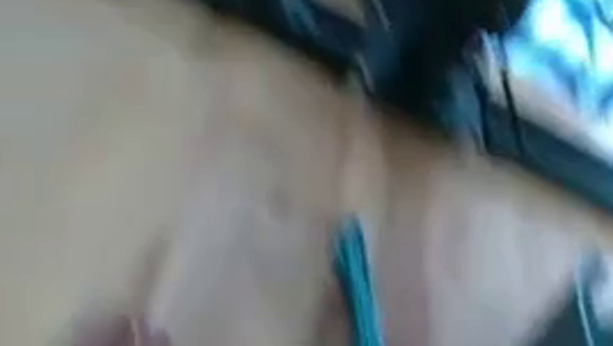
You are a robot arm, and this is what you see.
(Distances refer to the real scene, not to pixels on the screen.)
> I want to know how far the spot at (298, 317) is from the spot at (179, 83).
7.6 in
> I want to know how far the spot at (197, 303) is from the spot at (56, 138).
5.1 in
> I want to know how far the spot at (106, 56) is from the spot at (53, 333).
8.6 in
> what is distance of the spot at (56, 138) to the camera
17.5 in
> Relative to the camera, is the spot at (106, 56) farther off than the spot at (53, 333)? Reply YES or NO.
YES
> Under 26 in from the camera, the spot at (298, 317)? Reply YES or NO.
YES
